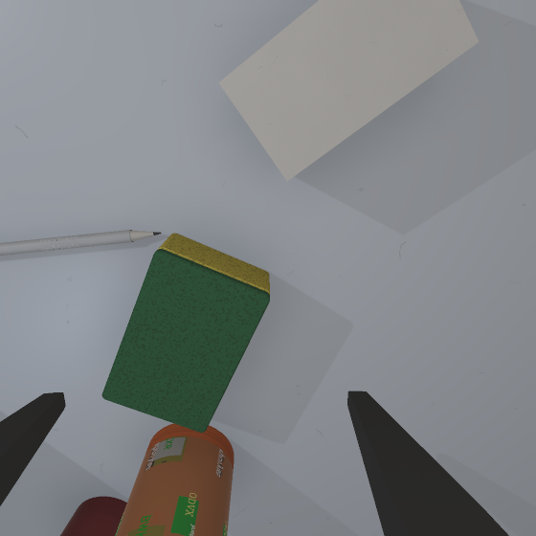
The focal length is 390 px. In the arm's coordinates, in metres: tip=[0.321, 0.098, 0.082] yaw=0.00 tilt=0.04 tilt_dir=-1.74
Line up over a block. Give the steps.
Block: pixel (342, 71)
Going straight down, the gripper lands at: (229, 296)
Gap right in the image ≈ 0.053 m
Gap up in the image ≈ 0.110 m
Image right, in the arm's axes = (cos(yaw), sin(yaw)) = (cos(0.00), sin(0.00)) = (1.000, 0.000)
Image up, in the arm's axes = (-sin(yaw), cos(yaw)) = (0.000, 1.000)
Move = gap right × image right + gap up × image up = 0.053 × (1.000, 0.000) + 0.110 × (0.000, 1.000) = (0.053, 0.110) m
Target = tip + move = (0.321, 0.098) + (0.053, 0.110) = (0.374, 0.208) m
Distance to move = √(0.053² + 0.110²) = 0.122 m
Lined up already (within 0.02 m)? 0.122 ≥ 0.02, so no
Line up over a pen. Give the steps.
Pen: pixel (73, 241)
Going straight down, the gripper lands at: (229, 296)
Gap right in the image ≈ -0.096 m
Gap up in the image ≈ 0.021 m
Image right, in the arm's axes = (cos(yaw), sin(yaw)) = (cos(0.00), sin(0.00)) = (1.000, 0.000)
Image up, in the arm's axes = (-sin(yaw), cos(yaw)) = (0.000, 1.000)
Move = gap right × image right + gap up × image up = -0.096 × (1.000, 0.000) + 0.021 × (0.000, 1.000) = (-0.096, 0.021) m
Target = tip + move = (0.321, 0.098) + (-0.096, 0.021) = (0.225, 0.119) m
Distance to move = √((-0.096)² + 0.021²) = 0.098 m
Lined up already (within 0.02 m)? 0.098 ≥ 0.02, so no
